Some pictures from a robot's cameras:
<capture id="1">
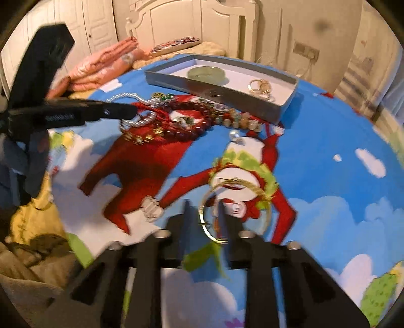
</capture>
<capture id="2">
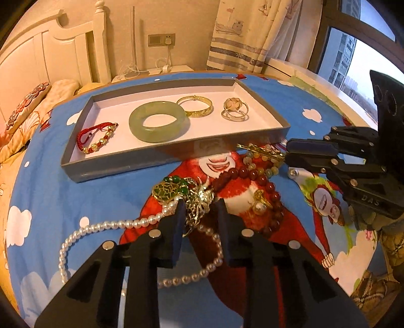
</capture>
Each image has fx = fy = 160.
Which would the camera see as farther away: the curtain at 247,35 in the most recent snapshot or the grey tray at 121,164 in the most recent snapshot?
curtain
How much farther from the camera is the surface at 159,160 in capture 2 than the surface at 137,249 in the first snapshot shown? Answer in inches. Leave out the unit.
3.8
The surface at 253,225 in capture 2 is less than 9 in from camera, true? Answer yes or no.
Yes
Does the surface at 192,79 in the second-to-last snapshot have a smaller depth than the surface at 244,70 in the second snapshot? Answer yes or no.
Yes
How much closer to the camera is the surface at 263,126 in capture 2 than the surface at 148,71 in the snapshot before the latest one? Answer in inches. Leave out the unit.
2.1
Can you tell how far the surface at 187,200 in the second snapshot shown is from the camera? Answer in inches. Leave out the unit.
5.1
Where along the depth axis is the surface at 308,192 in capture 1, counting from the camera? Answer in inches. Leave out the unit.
5.2
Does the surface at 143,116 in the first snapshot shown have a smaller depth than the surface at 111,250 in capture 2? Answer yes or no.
No
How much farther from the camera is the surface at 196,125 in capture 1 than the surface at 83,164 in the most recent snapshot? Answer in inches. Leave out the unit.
2.7
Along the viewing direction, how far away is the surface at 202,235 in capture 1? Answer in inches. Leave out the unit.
4.5
